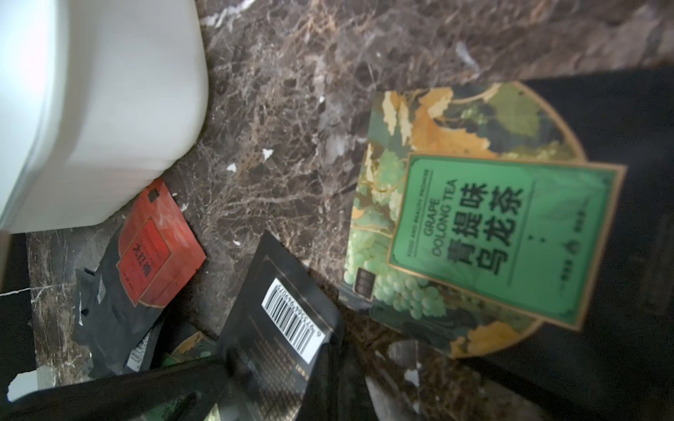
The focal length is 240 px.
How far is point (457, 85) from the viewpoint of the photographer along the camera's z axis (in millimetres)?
78

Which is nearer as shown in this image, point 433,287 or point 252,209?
point 433,287

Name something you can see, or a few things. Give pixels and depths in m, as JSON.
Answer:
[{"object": "barcode", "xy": [284, 317], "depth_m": 0.110}, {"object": "white storage box", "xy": [91, 109], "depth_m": 0.096}]

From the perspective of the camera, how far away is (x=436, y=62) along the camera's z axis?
8.1cm

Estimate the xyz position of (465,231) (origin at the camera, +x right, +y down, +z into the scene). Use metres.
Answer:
(0.041, 0.004, 0.073)

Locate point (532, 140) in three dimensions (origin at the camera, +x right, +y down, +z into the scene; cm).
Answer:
(5.5, -1.9, 6.5)

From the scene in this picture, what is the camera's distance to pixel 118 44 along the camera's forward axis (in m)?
0.095

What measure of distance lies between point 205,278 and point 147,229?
0.061 m

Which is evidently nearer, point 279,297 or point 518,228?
point 518,228

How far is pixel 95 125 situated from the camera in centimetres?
10.1

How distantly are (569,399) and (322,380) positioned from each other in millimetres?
65

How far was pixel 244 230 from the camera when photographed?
0.132 m

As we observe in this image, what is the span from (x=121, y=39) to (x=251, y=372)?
0.148 meters

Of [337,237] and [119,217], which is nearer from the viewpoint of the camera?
[337,237]

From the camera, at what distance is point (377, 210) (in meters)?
0.091

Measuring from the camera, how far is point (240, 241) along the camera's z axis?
134 millimetres

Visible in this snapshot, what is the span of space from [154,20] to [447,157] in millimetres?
141

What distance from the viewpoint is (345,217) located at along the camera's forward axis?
10.0 centimetres
